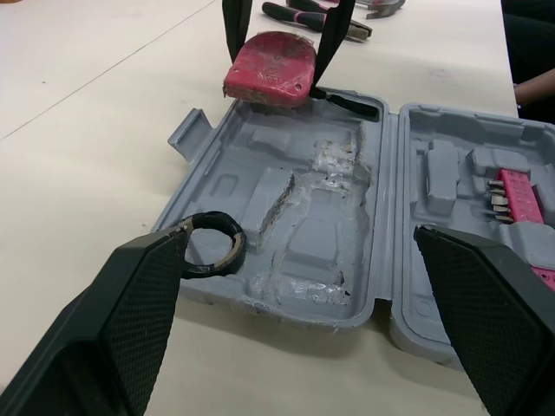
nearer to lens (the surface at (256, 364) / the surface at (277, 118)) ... the surface at (256, 364)
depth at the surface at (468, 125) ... 255 mm
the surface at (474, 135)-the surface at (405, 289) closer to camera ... the surface at (405, 289)
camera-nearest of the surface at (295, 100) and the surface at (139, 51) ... the surface at (295, 100)
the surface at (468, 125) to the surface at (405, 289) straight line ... 161 mm
